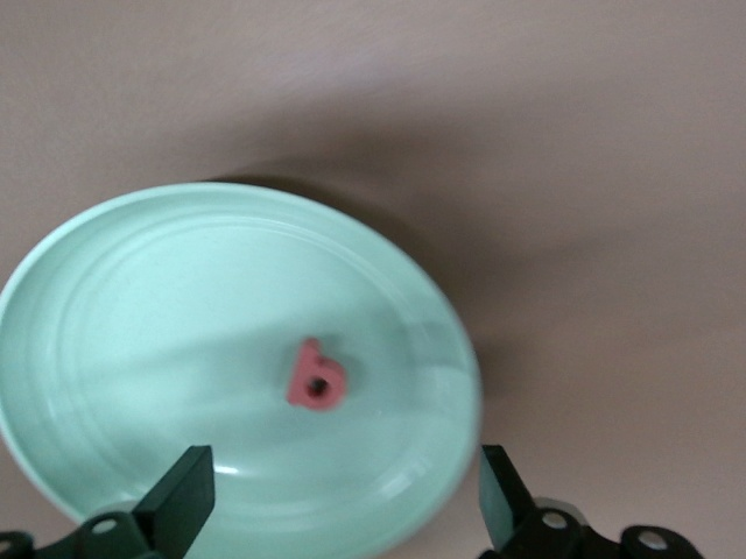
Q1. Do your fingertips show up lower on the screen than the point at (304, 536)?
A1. no

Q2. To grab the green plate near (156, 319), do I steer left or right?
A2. left

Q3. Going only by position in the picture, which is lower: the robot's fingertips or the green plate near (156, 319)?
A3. the robot's fingertips

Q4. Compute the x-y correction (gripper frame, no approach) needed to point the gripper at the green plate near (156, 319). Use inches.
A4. left by 3.3 inches; up by 1.7 inches

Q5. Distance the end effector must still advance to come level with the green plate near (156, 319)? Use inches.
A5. about 1.3 inches

